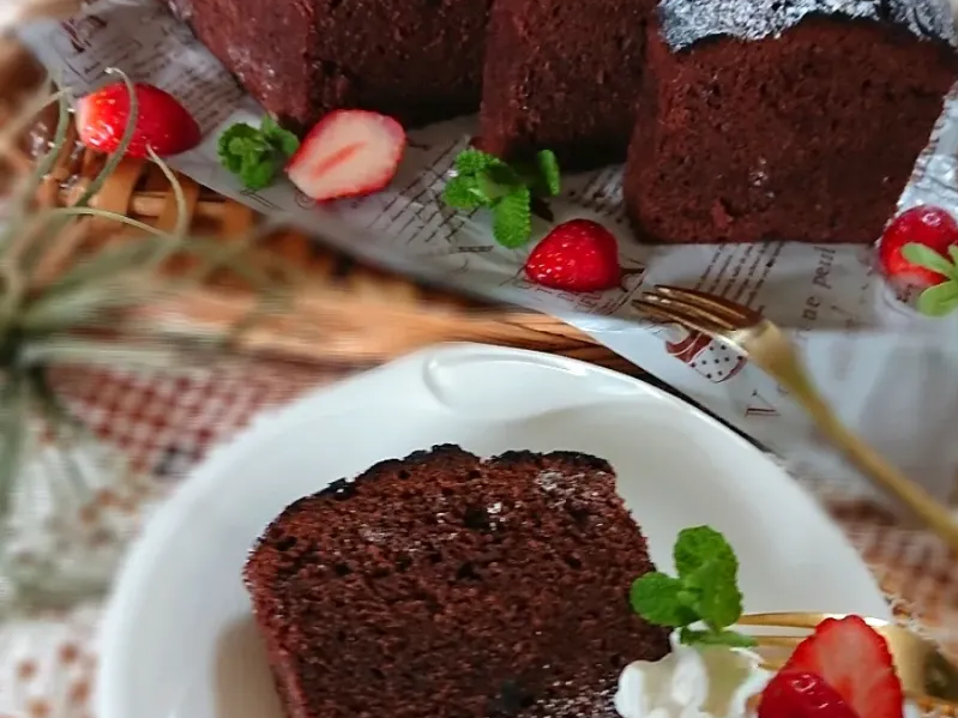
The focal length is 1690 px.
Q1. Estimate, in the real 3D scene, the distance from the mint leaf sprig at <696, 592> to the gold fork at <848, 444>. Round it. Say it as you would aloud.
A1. Four centimetres

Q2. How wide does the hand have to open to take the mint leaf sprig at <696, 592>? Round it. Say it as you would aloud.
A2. Two centimetres

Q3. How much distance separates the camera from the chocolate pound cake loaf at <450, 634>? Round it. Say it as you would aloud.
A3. Thirty-four centimetres

